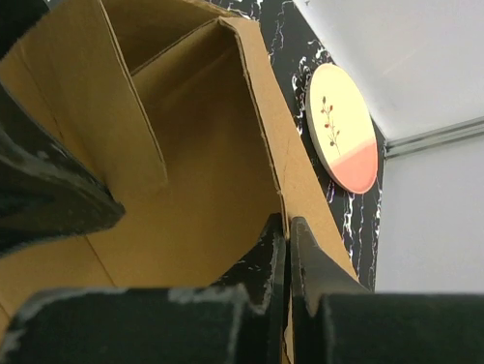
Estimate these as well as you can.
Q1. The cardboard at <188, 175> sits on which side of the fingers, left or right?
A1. left

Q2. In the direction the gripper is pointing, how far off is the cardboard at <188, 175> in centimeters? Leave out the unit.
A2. 2.5

